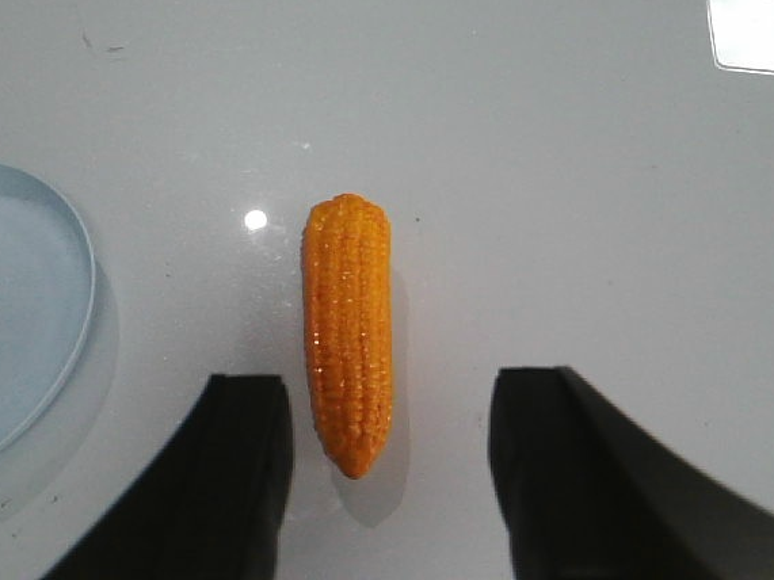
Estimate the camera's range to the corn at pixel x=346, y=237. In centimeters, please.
About 32.6 cm.
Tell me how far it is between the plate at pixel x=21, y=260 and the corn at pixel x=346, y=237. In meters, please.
Roughly 0.185 m.
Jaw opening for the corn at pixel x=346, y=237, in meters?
Probably around 0.040 m.
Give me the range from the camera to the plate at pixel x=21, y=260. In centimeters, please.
About 36.8 cm.
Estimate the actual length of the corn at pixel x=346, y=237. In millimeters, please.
Looks like 136 mm.
